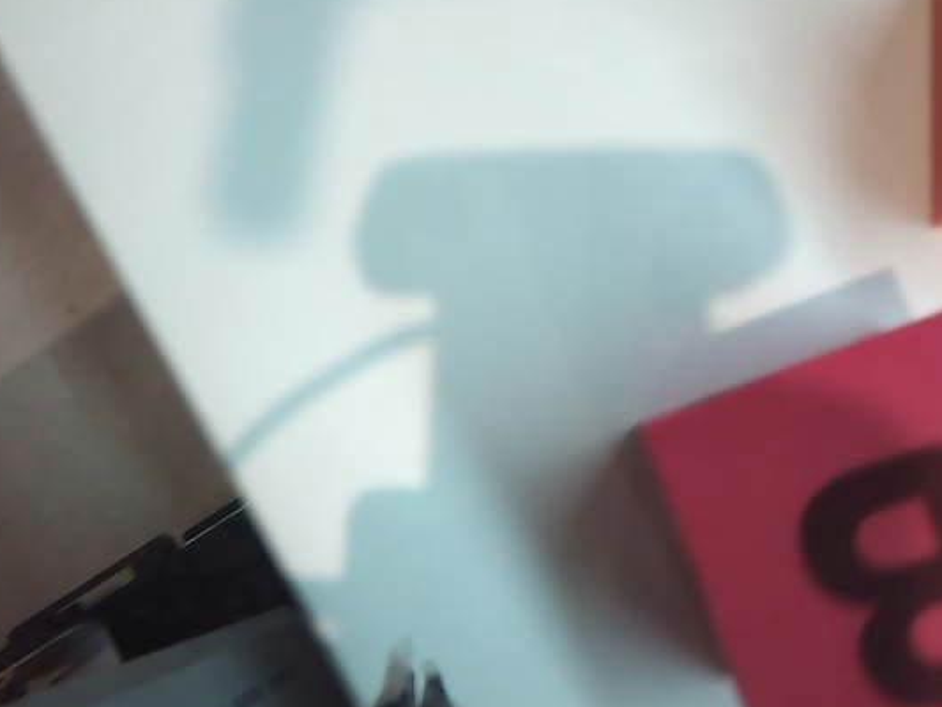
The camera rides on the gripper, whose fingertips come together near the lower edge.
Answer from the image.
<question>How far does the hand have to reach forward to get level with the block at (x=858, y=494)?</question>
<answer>approximately 0.016 m</answer>
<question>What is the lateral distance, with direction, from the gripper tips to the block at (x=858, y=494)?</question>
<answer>right by 0.053 m</answer>
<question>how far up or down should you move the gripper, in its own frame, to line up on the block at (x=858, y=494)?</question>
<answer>up by 0.019 m</answer>
